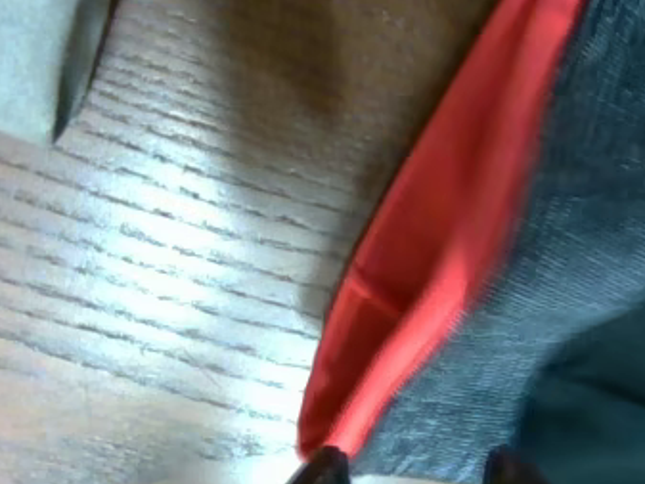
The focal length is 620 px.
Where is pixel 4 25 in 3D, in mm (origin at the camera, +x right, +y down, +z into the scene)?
(-45, -31, 98)

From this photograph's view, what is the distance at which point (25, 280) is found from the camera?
146 mm

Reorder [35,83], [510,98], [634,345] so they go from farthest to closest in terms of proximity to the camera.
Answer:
[634,345] → [510,98] → [35,83]

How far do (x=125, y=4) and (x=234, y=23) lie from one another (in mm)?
20

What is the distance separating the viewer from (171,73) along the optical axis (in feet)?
0.42

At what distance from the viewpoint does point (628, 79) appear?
12.8 cm

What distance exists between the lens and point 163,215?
14.1cm

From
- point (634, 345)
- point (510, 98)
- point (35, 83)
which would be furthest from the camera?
point (634, 345)

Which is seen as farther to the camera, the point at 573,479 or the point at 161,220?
the point at 573,479

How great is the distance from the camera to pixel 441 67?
0.426 feet

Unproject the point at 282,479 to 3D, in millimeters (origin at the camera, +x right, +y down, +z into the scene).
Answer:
(-10, 65, 171)

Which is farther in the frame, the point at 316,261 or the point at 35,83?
the point at 316,261

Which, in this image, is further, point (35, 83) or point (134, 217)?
point (134, 217)

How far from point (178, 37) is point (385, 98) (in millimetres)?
42

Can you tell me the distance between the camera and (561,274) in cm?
14.0

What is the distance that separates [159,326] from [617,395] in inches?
4.76

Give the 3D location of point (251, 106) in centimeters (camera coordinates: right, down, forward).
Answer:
(-1.4, -2.8, 13.2)

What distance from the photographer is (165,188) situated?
13.8 centimetres

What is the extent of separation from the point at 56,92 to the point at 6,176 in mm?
36

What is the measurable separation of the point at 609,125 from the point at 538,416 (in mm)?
80

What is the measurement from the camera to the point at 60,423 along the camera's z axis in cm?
16.0

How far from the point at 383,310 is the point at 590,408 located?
6.9 cm

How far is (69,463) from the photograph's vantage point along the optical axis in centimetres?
16.5
